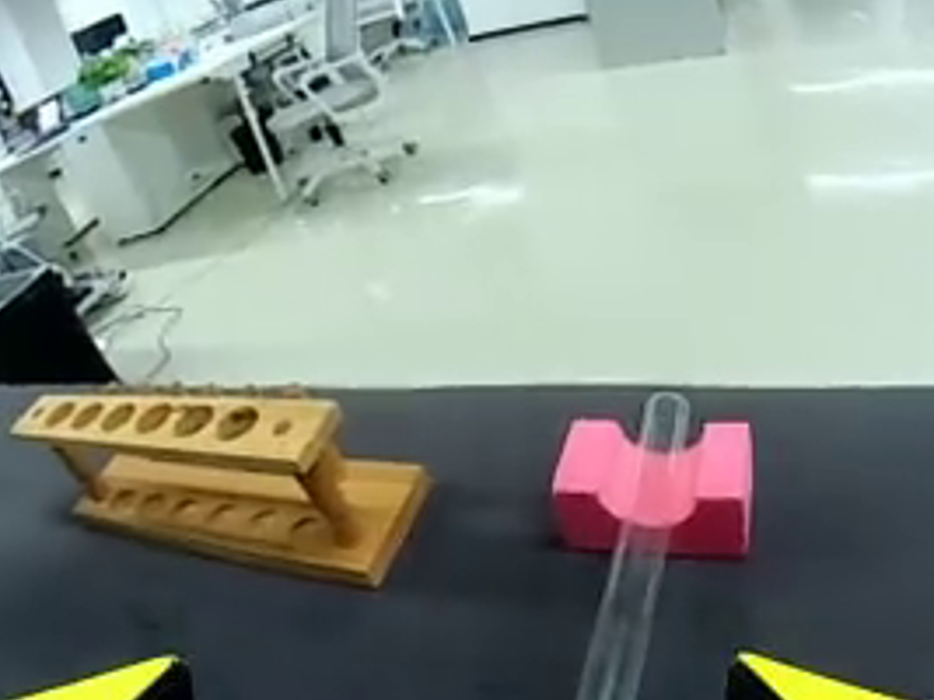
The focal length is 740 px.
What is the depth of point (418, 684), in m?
0.285
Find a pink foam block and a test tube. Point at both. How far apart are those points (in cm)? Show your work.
Pink foam block: pixel (690, 488), depth ≈ 29.3 cm
Test tube: pixel (606, 694), depth ≈ 25.8 cm
Gap in the image plane ≈ 8.3 cm
Depth gap = 29.3 − 25.8 = 3.5 cm
Total distance = √(gap in the image plane² + depth gap²) = √(8.3² + 3.5²) = 9.0 cm
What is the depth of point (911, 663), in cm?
22.7
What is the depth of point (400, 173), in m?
3.176
